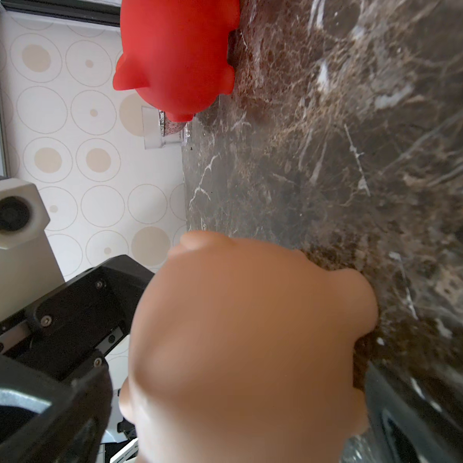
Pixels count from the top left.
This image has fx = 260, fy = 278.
How far forward along the tool axis does the red piggy bank @ (177, 56) sit relative to the gripper's fingertips? Measure in millimeters. Answer in a sentence.
In the gripper's forward direction, the gap from the tips to the red piggy bank @ (177, 56) measures 201 mm.

Tell me the horizontal and vertical moves to align the end effector with the red piggy bank @ (177, 56). Measure in millimeters. Answer in a sentence.
The lateral and vertical move bringing the gripper in line with the red piggy bank @ (177, 56) is 55 mm left and 113 mm up.

